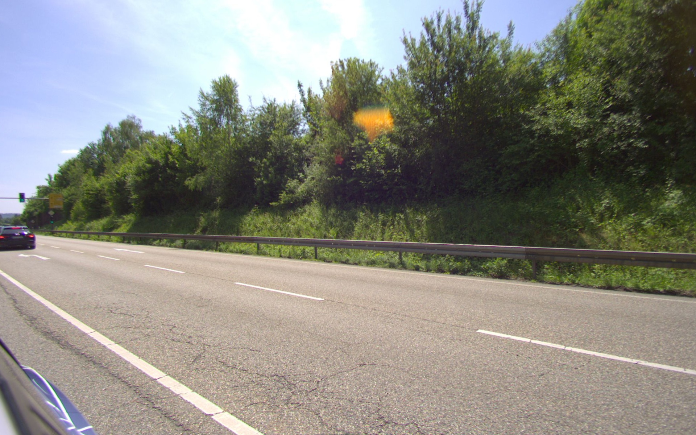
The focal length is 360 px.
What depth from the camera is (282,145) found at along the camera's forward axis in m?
23.2

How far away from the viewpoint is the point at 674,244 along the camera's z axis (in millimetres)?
8529

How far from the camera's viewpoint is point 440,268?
1076 centimetres

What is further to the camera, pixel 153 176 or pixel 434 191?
pixel 153 176

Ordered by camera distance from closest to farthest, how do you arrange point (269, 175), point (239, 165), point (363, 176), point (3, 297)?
point (3, 297), point (363, 176), point (269, 175), point (239, 165)

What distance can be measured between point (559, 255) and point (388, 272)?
4239 mm

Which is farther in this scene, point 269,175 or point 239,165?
point 239,165

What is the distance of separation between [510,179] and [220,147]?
67.1 ft

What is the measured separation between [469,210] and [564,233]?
3.28 meters

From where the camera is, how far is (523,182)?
1316 centimetres

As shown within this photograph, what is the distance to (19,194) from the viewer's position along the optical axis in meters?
54.5

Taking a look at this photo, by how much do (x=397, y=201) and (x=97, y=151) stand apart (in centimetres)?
7647

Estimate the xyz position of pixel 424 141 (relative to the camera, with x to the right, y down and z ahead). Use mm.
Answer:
(3586, -3201, 15829)

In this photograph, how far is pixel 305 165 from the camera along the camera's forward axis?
24277 millimetres

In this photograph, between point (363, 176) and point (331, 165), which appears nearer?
point (363, 176)

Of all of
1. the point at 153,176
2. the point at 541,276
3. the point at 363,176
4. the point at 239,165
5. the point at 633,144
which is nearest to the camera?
the point at 541,276

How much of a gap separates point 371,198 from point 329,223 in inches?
96.1

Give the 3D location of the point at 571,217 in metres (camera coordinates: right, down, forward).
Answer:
(6.76, 0.03, 10.71)

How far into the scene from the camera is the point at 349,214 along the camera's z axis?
16619 millimetres

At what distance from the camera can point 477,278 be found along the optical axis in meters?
8.81

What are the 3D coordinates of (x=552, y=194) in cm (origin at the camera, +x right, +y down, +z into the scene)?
(702, -71, 1212)

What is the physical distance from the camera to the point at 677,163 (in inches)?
431

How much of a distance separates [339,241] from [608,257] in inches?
319
